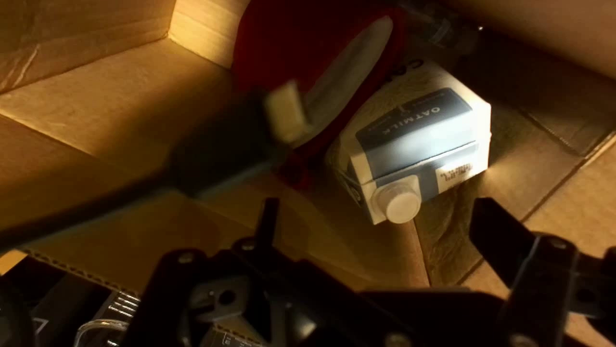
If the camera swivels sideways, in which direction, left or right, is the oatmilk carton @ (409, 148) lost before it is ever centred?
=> left
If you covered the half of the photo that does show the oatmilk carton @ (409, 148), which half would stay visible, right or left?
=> left
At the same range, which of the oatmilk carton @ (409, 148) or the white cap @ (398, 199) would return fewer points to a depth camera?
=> the white cap
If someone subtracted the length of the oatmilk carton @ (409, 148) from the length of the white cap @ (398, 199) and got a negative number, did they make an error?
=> no
